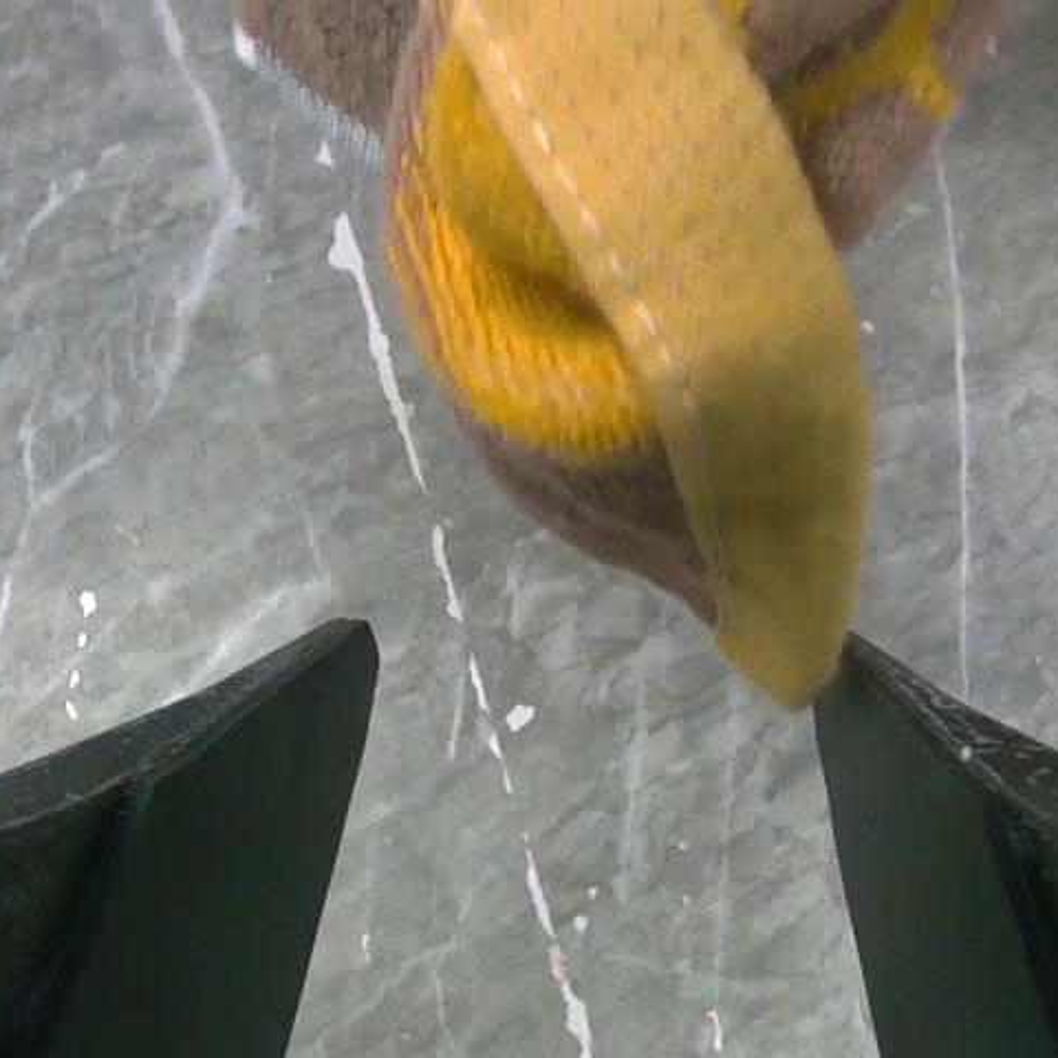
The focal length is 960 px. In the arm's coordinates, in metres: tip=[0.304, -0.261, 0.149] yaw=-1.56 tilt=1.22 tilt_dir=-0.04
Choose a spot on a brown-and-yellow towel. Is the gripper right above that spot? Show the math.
Brown-and-yellow towel: at (644, 309)
Going straight down, the gripper lands at: (588, 646)
Gap right in the image ≈ -0.005 m, ignoring height (the point only appears right of the landing spot because of the viewpoint)
Gap up in the image ≈ 0.006 m
Image right, in the arm's axes = (cos(yaw), sin(yaw)) = (cos(-1.56), sin(-1.56)) = (0.011, -1.000)
Image up, in the arm's axes = (-sin(yaw), cos(yaw)) = (1.000, 0.011)
Move = gap right · image right + gap up · image up = -0.005 · (0.011, -1.000) + 0.006 · (1.000, 0.011) = (0.006, 0.005) m
Target = tip + move = (0.304, -0.261) + (0.006, 0.005) = (0.310, -0.256) m
Distance to move = √(0.006² + 0.005²) = 0.008 m
Lined up (within 0.02 m)? 0.008 < 0.02, so yes
